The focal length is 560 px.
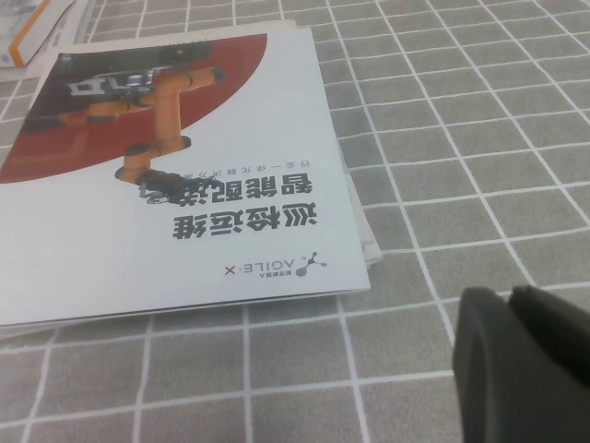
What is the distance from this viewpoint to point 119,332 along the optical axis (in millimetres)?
274

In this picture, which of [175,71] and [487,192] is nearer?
[487,192]

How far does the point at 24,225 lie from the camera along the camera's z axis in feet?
1.020

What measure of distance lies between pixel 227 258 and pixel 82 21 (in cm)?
39.0

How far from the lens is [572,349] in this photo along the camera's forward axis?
89mm

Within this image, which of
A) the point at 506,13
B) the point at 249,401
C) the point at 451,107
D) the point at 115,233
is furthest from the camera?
the point at 506,13

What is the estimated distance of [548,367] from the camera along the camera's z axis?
0.082 metres

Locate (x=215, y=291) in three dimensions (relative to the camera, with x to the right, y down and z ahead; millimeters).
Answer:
(-34, 30, 264)

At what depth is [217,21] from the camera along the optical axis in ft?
1.794

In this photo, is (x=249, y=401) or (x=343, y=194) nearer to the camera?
(x=249, y=401)

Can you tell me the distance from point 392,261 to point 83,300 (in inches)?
6.17

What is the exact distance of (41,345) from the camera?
0.891 feet

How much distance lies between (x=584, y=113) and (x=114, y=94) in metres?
0.334

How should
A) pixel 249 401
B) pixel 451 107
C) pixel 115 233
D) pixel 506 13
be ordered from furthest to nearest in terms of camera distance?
pixel 506 13
pixel 451 107
pixel 115 233
pixel 249 401

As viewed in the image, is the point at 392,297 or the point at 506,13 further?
the point at 506,13

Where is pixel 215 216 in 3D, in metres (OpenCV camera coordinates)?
(-0.039, -0.006, 0.304)

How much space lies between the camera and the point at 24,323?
261mm

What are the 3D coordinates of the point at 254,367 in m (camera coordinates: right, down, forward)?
(-0.015, 0.064, 0.253)

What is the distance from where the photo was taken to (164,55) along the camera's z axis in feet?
1.494

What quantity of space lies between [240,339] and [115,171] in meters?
0.143

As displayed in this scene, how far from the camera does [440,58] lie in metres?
0.458

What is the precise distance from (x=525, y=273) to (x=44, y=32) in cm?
46.1
